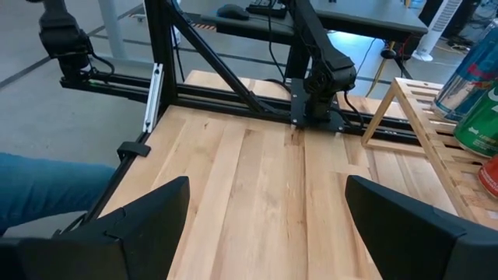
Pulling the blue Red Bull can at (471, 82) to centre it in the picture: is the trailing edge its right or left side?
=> Right
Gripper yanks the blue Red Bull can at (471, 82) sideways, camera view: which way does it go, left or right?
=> Left
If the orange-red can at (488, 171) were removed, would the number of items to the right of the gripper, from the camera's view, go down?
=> Yes
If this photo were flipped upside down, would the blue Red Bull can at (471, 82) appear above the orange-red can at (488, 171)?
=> No
